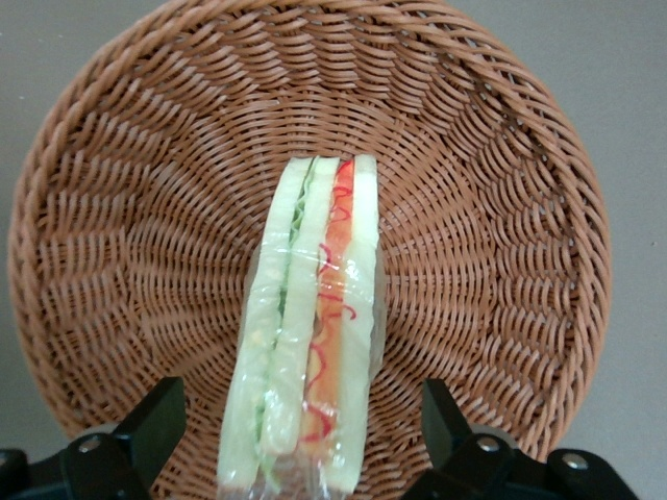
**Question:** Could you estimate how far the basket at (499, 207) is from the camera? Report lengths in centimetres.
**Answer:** Depth: 21.8 cm.

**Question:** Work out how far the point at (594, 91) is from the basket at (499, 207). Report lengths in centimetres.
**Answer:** Best guess: 9.0 cm.

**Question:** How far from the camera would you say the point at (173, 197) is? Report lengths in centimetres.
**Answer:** It's roughly 23.4 cm from the lens.

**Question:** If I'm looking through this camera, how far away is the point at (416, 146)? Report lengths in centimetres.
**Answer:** The camera is 22.3 cm from the point at (416, 146).

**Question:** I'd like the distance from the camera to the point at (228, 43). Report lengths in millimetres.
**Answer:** The depth is 193 mm.

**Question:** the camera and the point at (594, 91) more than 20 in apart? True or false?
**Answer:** false

